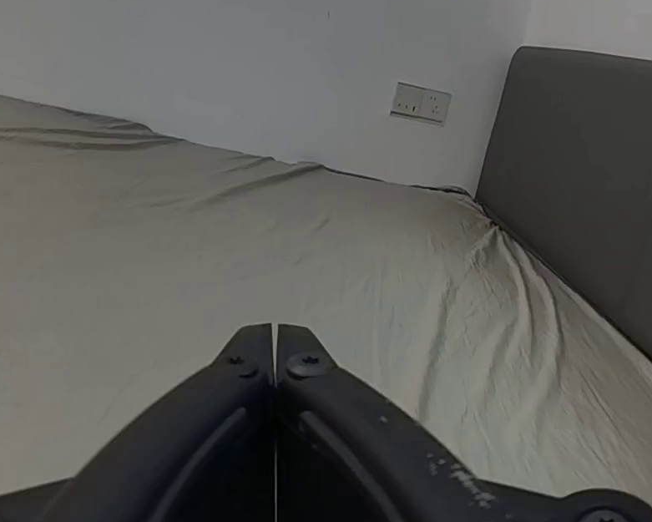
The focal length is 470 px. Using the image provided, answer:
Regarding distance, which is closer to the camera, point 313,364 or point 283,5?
point 313,364

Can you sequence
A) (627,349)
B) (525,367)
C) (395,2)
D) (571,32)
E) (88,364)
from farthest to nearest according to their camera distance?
(395,2), (571,32), (627,349), (525,367), (88,364)

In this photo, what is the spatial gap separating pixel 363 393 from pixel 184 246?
72.1cm

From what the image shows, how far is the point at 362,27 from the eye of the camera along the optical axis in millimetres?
1229

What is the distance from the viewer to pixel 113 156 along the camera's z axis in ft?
3.378

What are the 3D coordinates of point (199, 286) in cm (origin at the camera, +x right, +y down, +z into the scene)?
(-18.2, 4.1, 68.0)

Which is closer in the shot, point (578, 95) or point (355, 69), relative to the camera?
point (578, 95)

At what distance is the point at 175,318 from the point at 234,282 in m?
0.134

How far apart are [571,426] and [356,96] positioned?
41.71 inches

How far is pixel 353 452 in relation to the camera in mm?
75

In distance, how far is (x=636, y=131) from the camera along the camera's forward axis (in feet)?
2.548

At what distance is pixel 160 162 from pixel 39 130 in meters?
0.341

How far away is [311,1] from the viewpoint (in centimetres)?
117.8

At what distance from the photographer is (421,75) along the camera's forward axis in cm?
131.1

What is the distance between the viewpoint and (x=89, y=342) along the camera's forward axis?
50.5cm

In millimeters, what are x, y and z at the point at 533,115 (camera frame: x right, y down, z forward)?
(561, -357, 1153)

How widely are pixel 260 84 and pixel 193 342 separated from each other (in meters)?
0.929

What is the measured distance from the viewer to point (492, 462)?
0.499 metres

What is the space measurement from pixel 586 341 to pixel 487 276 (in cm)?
24.9

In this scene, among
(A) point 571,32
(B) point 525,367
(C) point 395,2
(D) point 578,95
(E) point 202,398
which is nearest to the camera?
(E) point 202,398

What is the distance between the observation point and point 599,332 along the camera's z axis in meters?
0.810

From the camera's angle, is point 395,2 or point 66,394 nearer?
point 66,394

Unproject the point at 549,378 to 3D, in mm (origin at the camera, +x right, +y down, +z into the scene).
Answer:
(329, 191, 663)
